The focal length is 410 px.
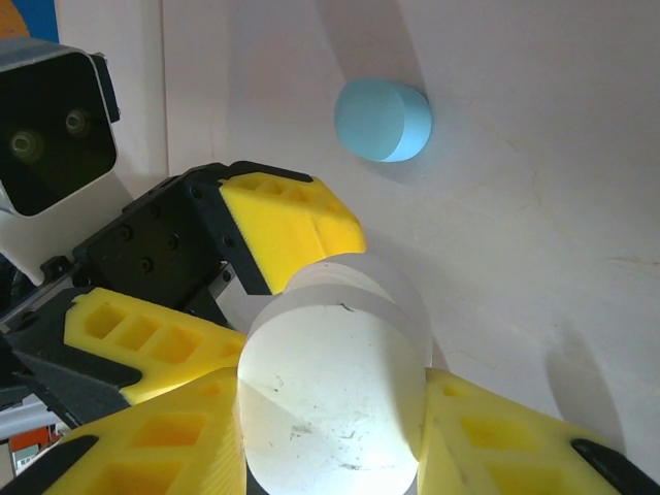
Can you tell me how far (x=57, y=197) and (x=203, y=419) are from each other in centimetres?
10.5

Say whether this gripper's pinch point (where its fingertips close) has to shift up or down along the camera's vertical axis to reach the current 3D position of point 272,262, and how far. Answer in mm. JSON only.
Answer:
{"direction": "up", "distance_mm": 27}

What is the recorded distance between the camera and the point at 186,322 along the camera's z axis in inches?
4.31

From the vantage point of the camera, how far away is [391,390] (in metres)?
0.08

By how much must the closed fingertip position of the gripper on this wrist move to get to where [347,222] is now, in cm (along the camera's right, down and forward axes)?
(0.6, -4.3, 5.6)

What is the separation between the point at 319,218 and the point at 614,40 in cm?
12.2

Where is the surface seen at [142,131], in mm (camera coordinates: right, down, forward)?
(-305, -191, 663)

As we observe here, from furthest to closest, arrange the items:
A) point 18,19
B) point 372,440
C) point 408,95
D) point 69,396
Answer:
point 18,19, point 408,95, point 69,396, point 372,440

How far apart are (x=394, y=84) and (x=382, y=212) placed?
0.253ft

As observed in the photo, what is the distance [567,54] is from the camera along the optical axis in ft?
0.51

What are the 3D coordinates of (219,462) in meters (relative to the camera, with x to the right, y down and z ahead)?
(-0.017, 0.033, 0.062)

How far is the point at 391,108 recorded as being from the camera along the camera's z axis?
0.20 m

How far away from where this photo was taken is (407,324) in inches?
3.17

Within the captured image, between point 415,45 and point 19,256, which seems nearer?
point 19,256

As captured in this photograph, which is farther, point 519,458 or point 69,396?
point 69,396

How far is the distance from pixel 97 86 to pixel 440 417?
0.14m

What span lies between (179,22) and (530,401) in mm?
569

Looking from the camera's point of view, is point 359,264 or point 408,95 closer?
point 359,264

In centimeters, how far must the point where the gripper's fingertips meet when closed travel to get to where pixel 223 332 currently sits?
3.4

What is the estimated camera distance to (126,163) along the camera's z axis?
0.67m

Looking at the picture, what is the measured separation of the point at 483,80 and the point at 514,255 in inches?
3.19

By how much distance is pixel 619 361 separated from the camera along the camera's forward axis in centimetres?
15.3

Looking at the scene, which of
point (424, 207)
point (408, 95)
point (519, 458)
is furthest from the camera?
point (424, 207)

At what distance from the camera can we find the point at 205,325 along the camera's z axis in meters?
0.11

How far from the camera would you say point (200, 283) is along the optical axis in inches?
7.27

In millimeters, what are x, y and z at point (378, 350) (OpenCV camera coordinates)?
(10, 19, 76)

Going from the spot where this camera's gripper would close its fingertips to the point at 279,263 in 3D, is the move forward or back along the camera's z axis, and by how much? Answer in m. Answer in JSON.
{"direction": "forward", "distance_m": 0.083}
